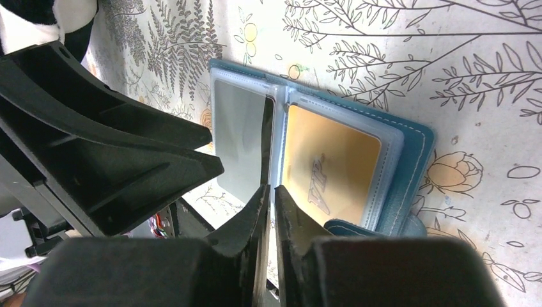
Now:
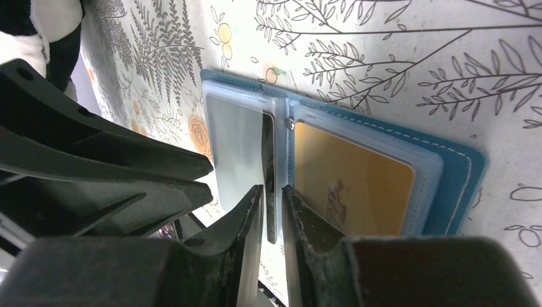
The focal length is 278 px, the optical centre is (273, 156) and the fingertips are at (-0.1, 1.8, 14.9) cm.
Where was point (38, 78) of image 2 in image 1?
[72, 58]
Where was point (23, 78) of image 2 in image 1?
[65, 56]
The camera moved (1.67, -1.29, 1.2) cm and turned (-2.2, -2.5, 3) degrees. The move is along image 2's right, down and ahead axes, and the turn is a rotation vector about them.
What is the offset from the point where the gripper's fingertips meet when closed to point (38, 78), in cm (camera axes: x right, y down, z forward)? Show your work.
In image 1: (72, 58)
Lens distortion: small
Corrected for the turn = (72, 58) rotated by (2.2, 2.5, -3) degrees = (82, 59)
Shift in x = 82 - 38 = 44 px
Pixels from centre = 82 - 273 = -191 px
Depth = (focal length · move right - pixels from centre · move ahead) / shift = (278 · 1.67 - (-191) · 1.2) / 44 = (464.26 - (-229.2)) / 44 = 693.46 / 44 = 15.8 cm
Right of the camera ≈ -13.6 cm
Down from the camera ≈ -4.5 cm
Offset = (right, down, depth) - fingertips = (-13.6, -4.5, 15.8) - (-0.1, 1.8, 14.9) = (-13.5, -6.3, 0.9) cm
Between the fingers? no
